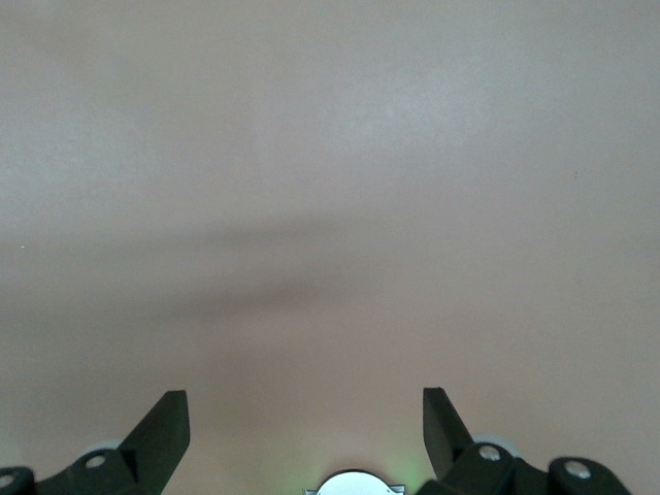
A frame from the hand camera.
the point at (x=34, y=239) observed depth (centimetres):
65
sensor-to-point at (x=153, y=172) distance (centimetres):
62
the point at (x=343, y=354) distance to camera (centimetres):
67
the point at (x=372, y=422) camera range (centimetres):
70
